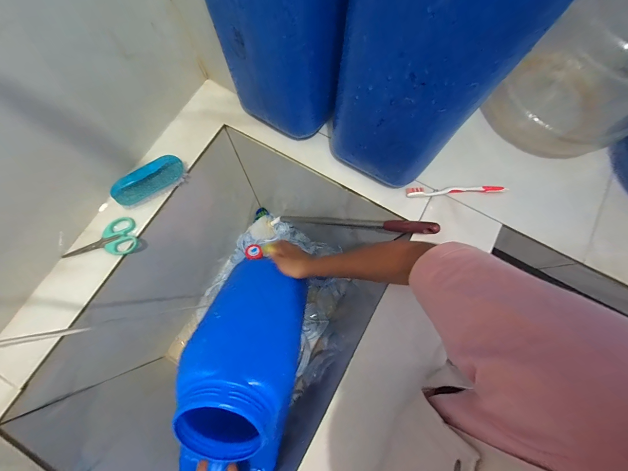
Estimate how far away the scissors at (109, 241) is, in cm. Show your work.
Opposite edges: (61, 257), (137, 236)
Physical size across the view ≈ 13.0 cm
Size in the image = sqrt((137 - 61)^2 + (257 - 236)^2) = 79 px
Focal length ≈ 280 px
Distance from the camera = focal length * physical size / size in the image = 280 * 13.0 / 79 = 46.1 cm
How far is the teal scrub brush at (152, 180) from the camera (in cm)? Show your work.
Opposite edges: (113, 199), (182, 162)
Physical size across the view ≈ 13.4 cm
Size in the image = sqrt((182 - 113)^2 + (199 - 162)^2) = 78 px
Distance from the camera = focal length * physical size / size in the image = 280 * 13.4 / 78 = 48.1 cm
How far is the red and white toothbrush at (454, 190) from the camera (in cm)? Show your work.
Opposite edges: (405, 192), (505, 190)
Physical size across the view ≈ 17.8 cm
Size in the image = sqrt((505 - 405)^2 + (192 - 190)^2) = 100 px
Distance from the camera = focal length * physical size / size in the image = 280 * 17.8 / 100 = 49.8 cm
